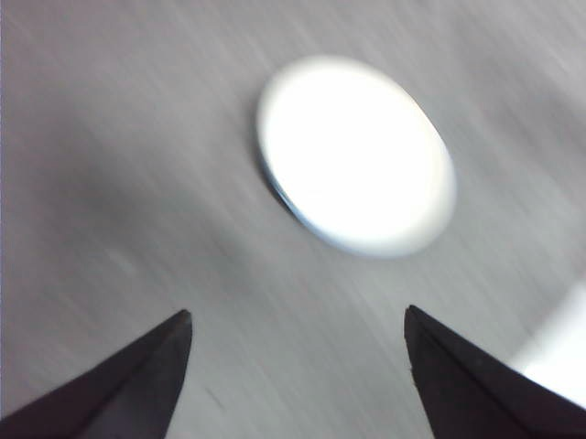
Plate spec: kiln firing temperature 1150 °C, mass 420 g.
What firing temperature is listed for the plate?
1150 °C
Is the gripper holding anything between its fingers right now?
No, nothing held
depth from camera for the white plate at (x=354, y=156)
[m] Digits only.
0.440
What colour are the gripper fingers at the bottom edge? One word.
Black
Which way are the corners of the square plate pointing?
The plate has no corners, it's rounded rather than square.
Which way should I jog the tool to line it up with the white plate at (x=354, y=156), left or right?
right
